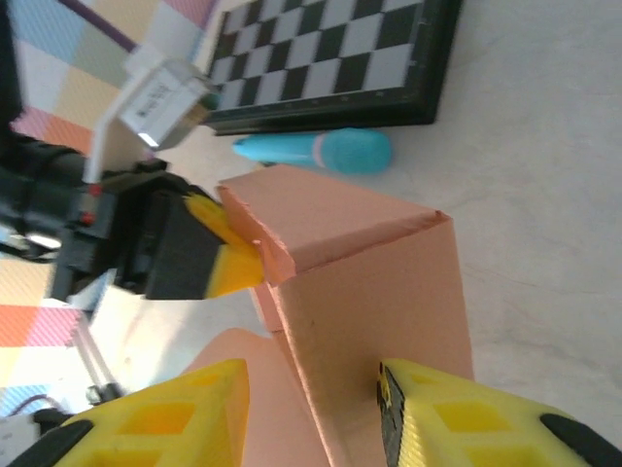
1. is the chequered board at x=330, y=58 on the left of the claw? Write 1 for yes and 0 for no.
0
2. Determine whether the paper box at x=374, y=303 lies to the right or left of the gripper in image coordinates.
Right
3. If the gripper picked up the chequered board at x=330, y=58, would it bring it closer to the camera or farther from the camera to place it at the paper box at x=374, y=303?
Closer
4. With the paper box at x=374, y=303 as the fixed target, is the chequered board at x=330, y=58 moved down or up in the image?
Down
